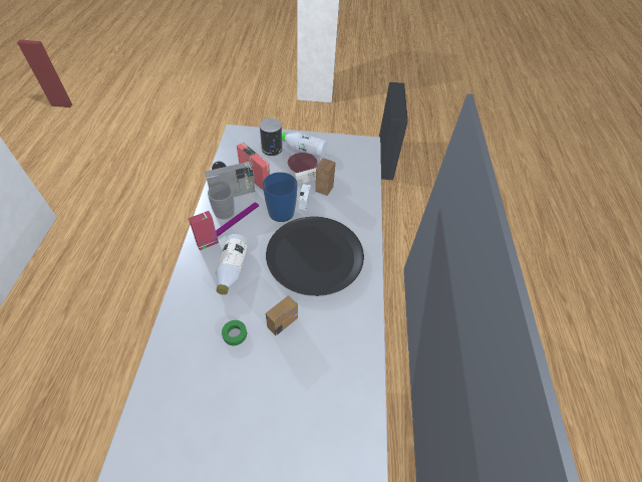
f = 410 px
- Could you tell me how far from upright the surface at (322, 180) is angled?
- About 0°
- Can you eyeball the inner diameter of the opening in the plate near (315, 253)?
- About 27.5 centimetres
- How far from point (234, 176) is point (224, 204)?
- About 10.4 centimetres
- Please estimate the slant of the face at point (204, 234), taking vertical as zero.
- About 0°
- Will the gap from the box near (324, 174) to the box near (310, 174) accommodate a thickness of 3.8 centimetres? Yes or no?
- No
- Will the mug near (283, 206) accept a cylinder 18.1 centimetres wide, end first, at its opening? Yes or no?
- No
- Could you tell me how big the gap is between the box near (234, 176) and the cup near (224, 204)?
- About 1.4 centimetres
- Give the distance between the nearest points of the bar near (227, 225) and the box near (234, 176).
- About 4.9 centimetres
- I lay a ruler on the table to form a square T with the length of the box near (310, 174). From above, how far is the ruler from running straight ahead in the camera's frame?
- About 24°
